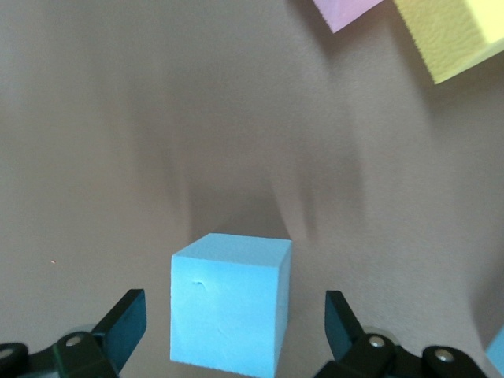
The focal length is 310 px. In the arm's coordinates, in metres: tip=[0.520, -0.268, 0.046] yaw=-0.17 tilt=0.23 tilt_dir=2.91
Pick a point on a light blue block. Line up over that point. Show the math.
Light blue block: pixel (228, 309)
Spot straight below the gripper: (235, 307)
Gap right in the image ≈ -0.002 m
Gap up in the image ≈ 0.002 m
Image right, in the arm's axes = (cos(yaw), sin(yaw)) = (cos(-0.17), sin(-0.17)) = (0.986, -0.169)
Image up, in the arm's axes = (-sin(yaw), cos(yaw)) = (0.169, 0.986)
Move = gap right × image right + gap up × image up = -0.002 × (0.986, -0.169) + 0.002 × (0.169, 0.986) = (-0.002, 0.002) m
Goal = tip + move = (0.520, -0.268) + (-0.002, 0.002) = (0.518, -0.266) m
Length of the move = √((-0.002)² + 0.002²) = 0.003 m
Already lined up (within 0.02 m)? 0.003 < 0.02, so yes
